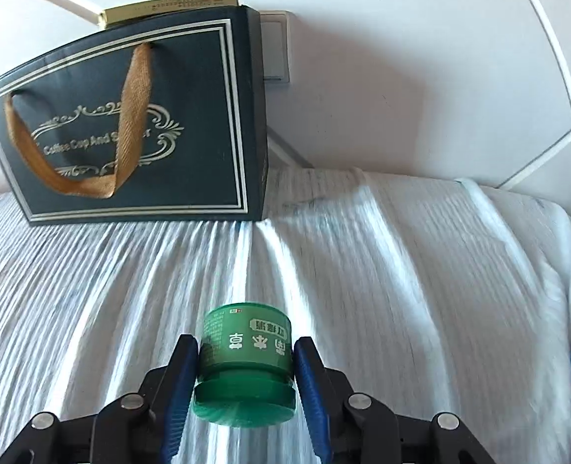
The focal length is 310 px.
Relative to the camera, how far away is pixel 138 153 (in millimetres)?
205

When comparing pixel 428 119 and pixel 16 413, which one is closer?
pixel 16 413

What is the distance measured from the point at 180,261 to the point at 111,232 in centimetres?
9.0

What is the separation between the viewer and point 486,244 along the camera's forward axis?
0.257 meters

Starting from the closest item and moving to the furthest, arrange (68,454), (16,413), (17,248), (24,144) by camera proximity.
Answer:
(68,454), (16,413), (24,144), (17,248)

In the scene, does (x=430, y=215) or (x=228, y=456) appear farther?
(x=430, y=215)

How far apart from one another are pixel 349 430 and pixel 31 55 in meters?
0.482

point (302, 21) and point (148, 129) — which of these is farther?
point (302, 21)

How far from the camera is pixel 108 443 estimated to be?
5.0cm

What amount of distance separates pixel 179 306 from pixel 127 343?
0.045 metres

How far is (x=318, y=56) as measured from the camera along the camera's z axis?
286 millimetres

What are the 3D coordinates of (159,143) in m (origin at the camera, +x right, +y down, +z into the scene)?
(-0.096, -0.072, 0.218)

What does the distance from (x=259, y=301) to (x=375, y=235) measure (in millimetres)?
119

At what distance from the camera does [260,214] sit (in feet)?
0.875

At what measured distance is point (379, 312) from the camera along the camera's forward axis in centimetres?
19.4

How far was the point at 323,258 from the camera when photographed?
0.766ft

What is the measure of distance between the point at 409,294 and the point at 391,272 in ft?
0.079

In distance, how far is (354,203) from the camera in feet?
0.965

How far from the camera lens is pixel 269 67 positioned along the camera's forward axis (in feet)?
0.947

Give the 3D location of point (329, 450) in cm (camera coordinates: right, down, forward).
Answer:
(1.3, 5.5, 6.3)

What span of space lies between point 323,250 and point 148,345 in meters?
0.148

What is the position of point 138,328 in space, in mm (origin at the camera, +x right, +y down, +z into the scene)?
(-98, 63, 179)

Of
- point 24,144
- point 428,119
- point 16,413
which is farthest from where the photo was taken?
point 428,119
